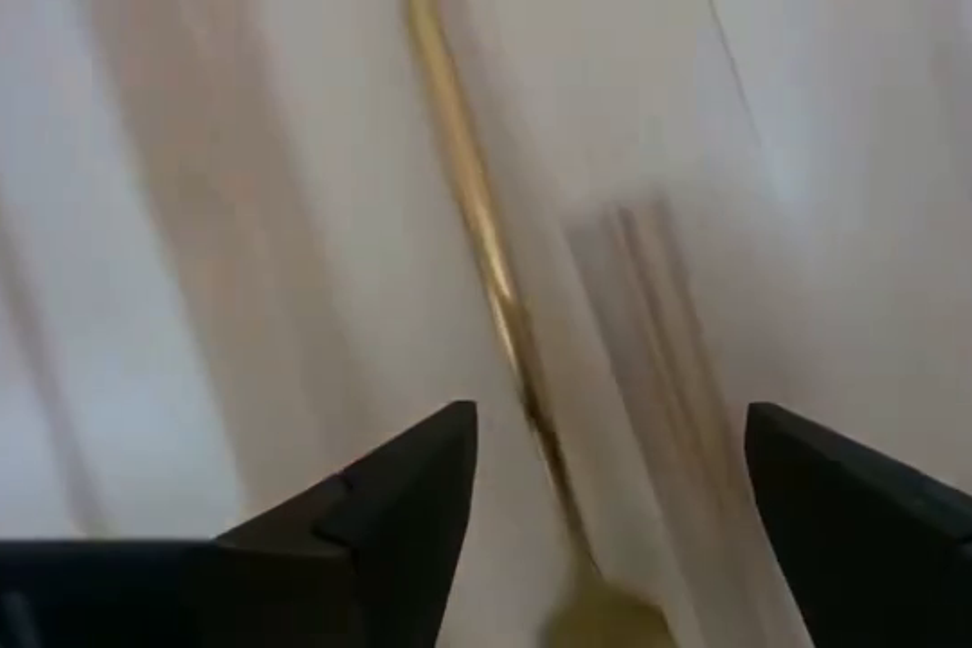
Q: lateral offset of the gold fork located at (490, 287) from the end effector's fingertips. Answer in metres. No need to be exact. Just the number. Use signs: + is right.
-0.03
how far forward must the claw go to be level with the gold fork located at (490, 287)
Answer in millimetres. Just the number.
24
